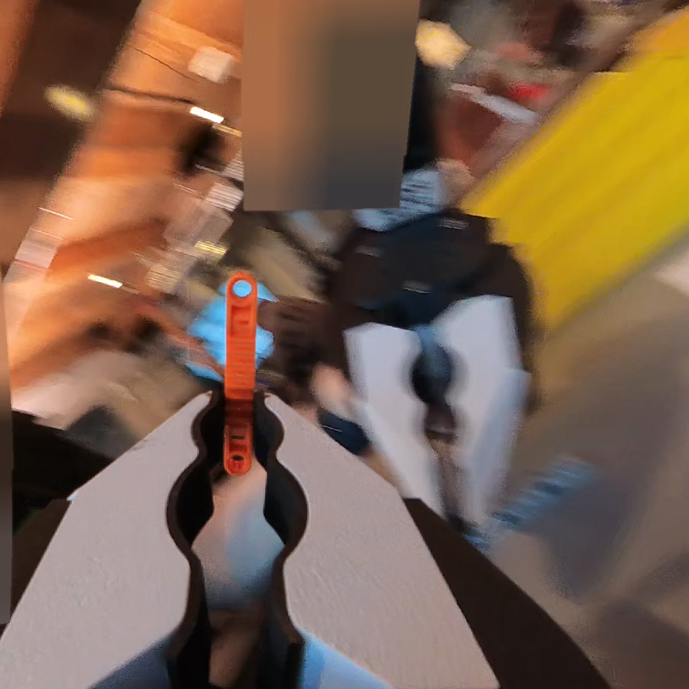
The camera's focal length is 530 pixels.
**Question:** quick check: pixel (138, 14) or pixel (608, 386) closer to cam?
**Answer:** The nearer one is pixel (608, 386).

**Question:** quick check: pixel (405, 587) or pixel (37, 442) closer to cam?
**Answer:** The nearer one is pixel (405, 587).

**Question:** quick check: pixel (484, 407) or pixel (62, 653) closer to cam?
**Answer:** The nearer one is pixel (62, 653).

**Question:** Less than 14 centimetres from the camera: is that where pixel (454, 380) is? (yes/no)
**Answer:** No.

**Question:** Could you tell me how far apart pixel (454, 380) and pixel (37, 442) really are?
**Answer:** My estimate is 35.1 centimetres.

